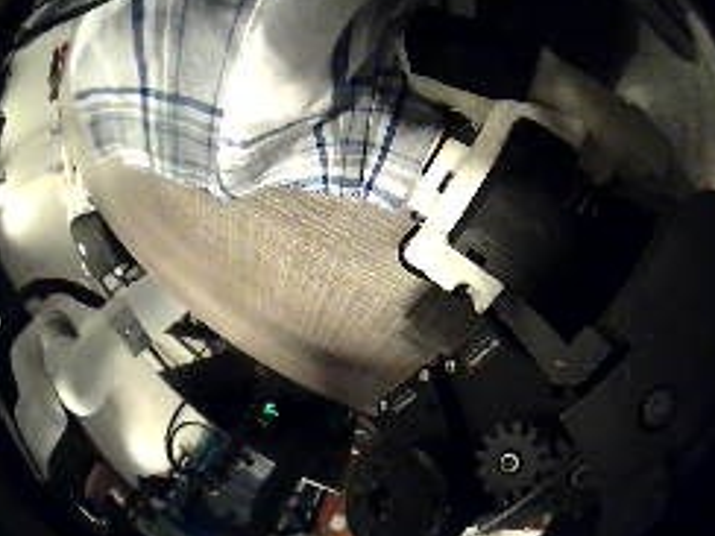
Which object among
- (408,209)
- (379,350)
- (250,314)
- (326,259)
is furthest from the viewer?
(250,314)

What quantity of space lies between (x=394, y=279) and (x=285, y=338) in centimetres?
9.3

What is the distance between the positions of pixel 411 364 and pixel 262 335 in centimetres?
10.4

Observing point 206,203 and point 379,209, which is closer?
point 379,209

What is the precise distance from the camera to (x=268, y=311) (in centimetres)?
12.9

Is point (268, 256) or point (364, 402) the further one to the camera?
point (364, 402)

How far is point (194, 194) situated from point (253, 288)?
2.38 inches

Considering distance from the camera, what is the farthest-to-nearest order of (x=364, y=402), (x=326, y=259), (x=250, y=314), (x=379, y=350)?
(x=364, y=402) > (x=250, y=314) > (x=379, y=350) > (x=326, y=259)

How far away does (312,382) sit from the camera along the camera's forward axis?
0.171m

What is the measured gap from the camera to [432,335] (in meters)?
0.095

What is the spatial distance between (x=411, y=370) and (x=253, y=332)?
0.371 ft

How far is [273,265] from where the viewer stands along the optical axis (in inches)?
4.02

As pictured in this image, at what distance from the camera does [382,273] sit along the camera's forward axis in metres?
0.084

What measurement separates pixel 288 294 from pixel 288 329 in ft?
0.107

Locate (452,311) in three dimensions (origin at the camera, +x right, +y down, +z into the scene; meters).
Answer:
(0.037, 0.018, 0.084)

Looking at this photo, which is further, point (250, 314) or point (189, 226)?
point (250, 314)

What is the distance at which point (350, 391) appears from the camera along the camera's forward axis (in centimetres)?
15.7

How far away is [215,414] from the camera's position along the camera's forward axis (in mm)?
296

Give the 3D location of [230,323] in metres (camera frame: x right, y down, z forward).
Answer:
(-0.102, 0.047, 0.165)

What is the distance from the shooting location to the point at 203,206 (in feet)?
0.323

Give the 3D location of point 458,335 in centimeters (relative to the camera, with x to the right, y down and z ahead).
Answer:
(4.3, 3.0, 9.0)

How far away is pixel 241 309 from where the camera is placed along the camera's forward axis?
0.462 ft

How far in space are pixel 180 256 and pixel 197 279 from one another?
0.022m
